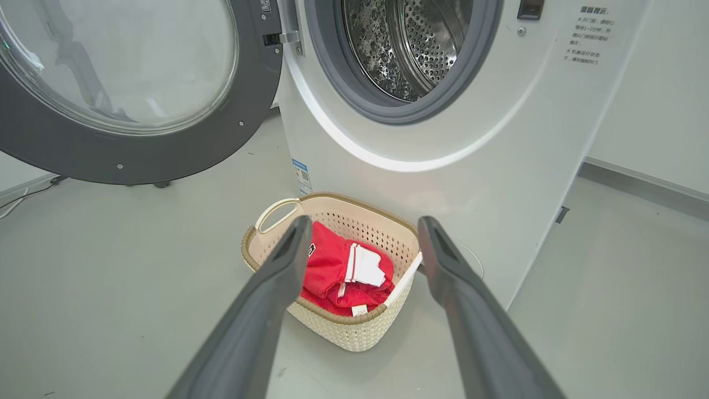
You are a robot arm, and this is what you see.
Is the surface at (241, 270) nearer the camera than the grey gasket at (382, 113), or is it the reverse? the grey gasket at (382, 113)
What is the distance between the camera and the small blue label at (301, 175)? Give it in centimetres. 67.3 cm
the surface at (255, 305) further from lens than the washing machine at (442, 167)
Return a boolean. false
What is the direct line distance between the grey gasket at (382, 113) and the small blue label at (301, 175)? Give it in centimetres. 30.3 cm
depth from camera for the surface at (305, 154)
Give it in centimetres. 61.5 cm
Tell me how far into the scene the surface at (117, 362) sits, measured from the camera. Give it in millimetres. 437 mm
